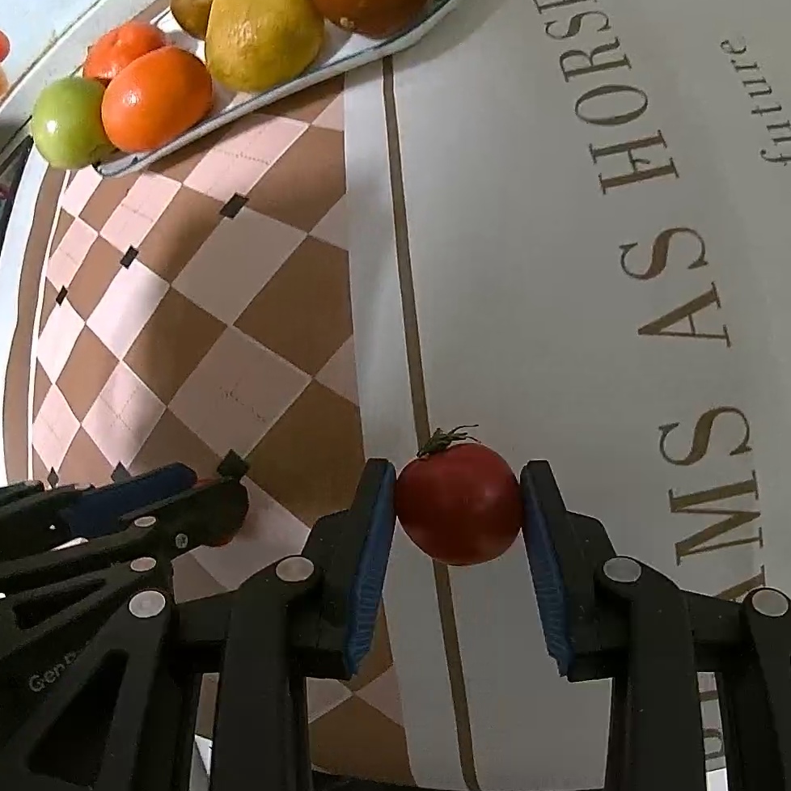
Q: What gripper opening do I need for the stemmed tomato, in cm? A rough figure will do. Tell me briefly.
A: Around 3 centimeters, I'd say.
Q: Given the tablecloth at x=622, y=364 and the stemmed tomato, return the one closer to the camera. Tell me briefly.
A: the stemmed tomato
